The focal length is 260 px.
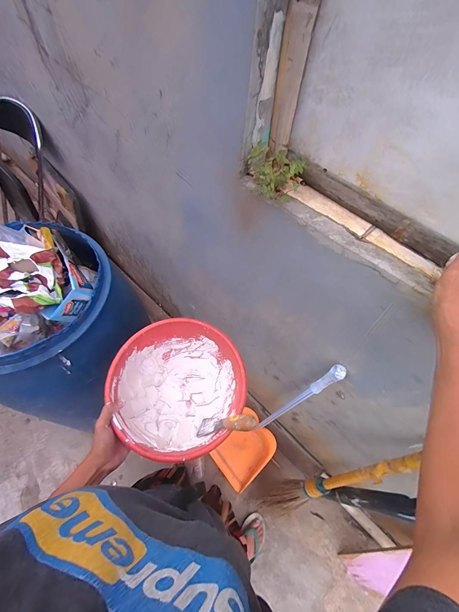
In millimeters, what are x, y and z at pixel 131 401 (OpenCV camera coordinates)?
(-197, 193, 526)

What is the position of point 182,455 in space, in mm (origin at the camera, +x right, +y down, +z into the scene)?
(-80, 253, 443)

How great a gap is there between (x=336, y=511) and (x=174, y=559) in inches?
46.99

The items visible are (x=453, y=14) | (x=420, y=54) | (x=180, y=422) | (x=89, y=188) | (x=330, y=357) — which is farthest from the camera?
(x=89, y=188)

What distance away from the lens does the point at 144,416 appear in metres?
0.513

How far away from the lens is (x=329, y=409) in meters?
0.803

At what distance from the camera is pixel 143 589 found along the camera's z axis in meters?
0.192

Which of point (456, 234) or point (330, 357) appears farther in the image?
point (330, 357)

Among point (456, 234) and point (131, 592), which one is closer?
point (131, 592)

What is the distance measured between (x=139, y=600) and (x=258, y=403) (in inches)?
43.66

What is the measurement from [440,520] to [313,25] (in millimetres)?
587

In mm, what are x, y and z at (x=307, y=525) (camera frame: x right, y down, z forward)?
(322, 909, 1080)

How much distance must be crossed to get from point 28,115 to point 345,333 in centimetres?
142.2

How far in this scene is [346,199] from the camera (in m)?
0.464

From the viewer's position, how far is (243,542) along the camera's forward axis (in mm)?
1004

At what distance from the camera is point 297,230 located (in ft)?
1.671

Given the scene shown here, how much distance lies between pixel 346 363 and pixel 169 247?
2.454 ft

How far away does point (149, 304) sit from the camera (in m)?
1.464

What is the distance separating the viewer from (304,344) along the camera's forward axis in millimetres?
708

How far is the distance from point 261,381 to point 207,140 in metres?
0.859

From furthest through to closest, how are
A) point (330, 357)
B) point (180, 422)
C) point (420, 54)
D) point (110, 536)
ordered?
point (330, 357) > point (180, 422) > point (420, 54) > point (110, 536)

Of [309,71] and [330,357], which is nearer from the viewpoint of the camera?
[309,71]

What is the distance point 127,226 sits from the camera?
1.178m
